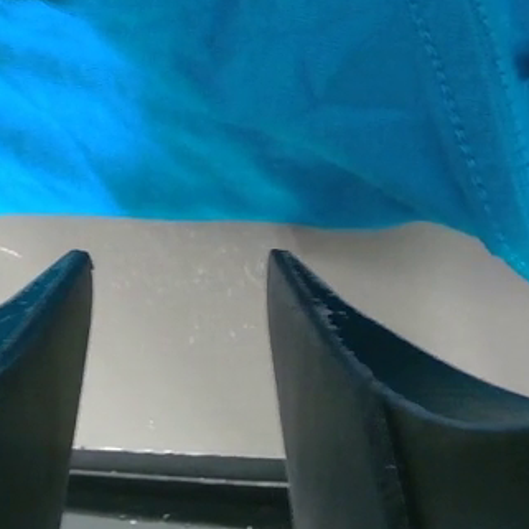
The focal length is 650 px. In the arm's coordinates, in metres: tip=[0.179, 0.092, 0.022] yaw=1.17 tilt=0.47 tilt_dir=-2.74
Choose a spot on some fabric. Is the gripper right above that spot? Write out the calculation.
Fabric: at (328, 0)
Spot straight below the gripper: (198, 229)
Gap right in the picture ≈ 0.029 m
Gap up in the picture ≈ 0.068 m
Picture right, in the arm's axes = (cos(yaw), sin(yaw)) = (cos(1.17), sin(1.17)) = (0.390, 0.921)
Picture up, in the arm's axes = (-sin(yaw), cos(yaw)) = (-0.921, 0.390)
Move = gap right × picture right + gap up × picture up = 0.029 × (0.390, 0.921) + 0.068 × (-0.921, 0.390) = (-0.051, 0.053) m
Goal = tip + move = (0.179, 0.092) + (-0.051, 0.053) = (0.128, 0.145) m
Distance to move = √((-0.051)² + 0.053²) = 0.074 m
Lined up (within 0.02 m)? 0.074 ≥ 0.02, so no
